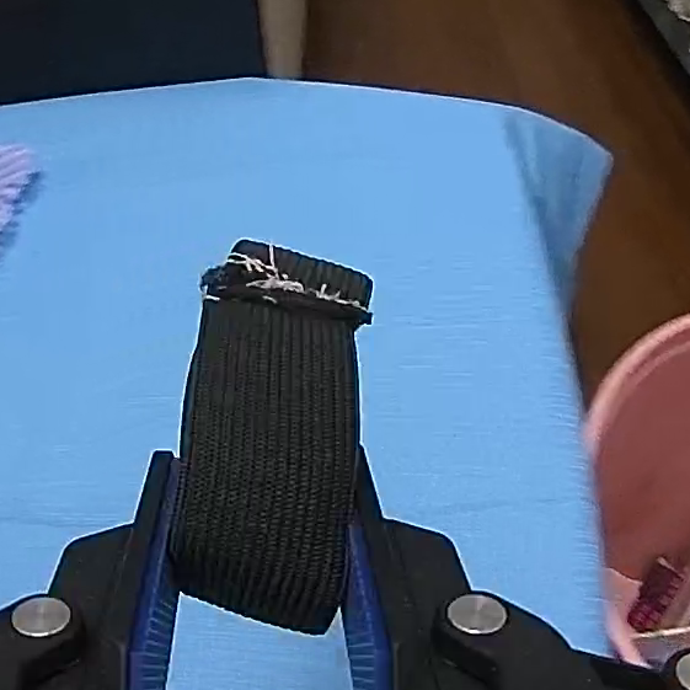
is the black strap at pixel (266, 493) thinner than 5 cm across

Yes

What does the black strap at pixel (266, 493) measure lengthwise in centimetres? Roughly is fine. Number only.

6

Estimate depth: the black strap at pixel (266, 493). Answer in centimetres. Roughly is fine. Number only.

10

